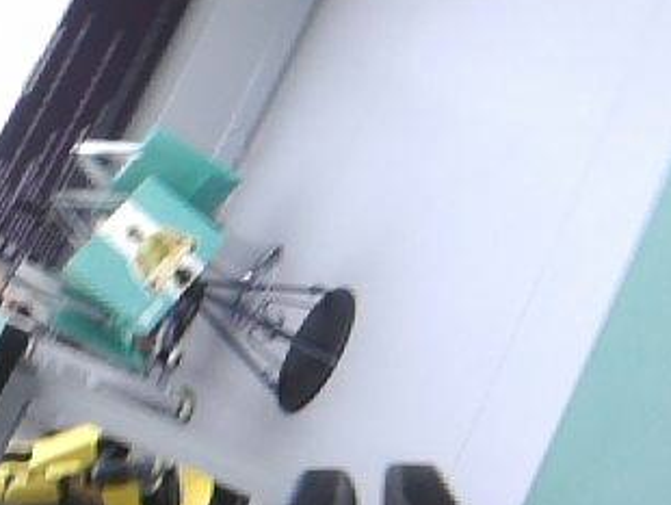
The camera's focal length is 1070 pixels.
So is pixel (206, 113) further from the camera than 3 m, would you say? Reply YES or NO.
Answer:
YES
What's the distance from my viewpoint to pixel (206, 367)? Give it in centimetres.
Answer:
It's roughly 440.2 cm from the lens.
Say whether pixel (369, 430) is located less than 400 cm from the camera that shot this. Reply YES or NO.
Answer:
YES
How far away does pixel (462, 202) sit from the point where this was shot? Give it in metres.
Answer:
The camera is 2.923 m from pixel (462, 202).
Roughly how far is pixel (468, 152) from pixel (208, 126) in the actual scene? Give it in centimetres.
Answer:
Straight line: 187.0 cm.
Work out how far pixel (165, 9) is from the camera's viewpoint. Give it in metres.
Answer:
Around 4.509 m.
